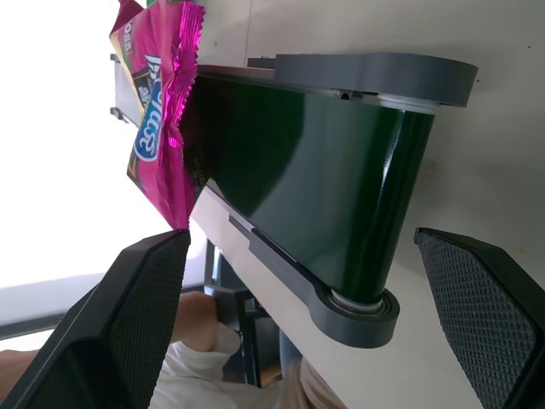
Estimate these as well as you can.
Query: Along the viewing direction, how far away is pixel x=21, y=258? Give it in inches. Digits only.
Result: 34.8
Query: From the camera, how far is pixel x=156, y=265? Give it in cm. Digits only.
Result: 7.6
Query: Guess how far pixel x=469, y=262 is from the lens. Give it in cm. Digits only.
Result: 7.6
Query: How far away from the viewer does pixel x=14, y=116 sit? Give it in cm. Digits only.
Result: 78.1
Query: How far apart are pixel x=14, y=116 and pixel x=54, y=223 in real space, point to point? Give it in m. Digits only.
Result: 0.283
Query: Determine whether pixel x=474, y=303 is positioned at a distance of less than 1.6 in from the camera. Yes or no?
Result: no
